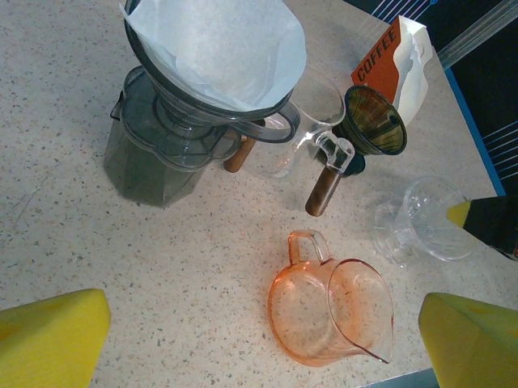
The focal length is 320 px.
Toward the dark server at (153, 153), does the white paper coffee filter at (218, 48) need to move up or down in the image?
Down.

to line up with the dark server at (153, 153), should the gripper go left or right?
Left.

In image terms, is the needed movement of the white paper coffee filter at (218, 48) to the left or to the right to align it with the gripper?
Right.

Will the fingertips stop short of the dark server at (153, 153) if the gripper is pushed forward 0.34 m? True or false?
False.

